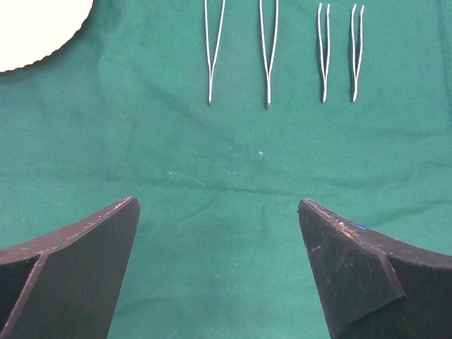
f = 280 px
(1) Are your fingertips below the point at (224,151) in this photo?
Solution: Yes.
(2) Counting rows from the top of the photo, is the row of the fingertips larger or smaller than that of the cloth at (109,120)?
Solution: The row number is larger for the fingertips.
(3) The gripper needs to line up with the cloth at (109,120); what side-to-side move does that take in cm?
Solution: For the cloth at (109,120): 9.7 cm left.
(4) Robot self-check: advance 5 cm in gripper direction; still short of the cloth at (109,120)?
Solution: Yes
